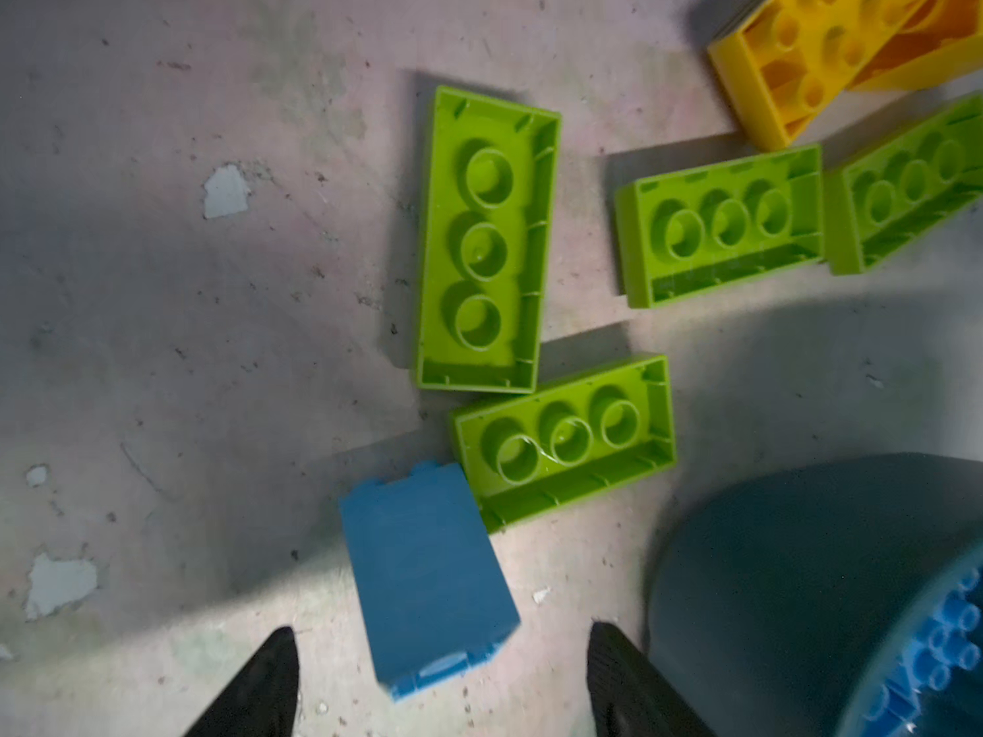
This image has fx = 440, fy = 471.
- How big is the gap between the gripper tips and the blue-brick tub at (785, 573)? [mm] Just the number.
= 89
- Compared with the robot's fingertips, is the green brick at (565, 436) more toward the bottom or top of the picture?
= top
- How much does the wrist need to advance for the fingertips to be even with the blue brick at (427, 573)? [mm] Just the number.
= 9
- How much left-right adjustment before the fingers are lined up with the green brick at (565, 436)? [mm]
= right: 36
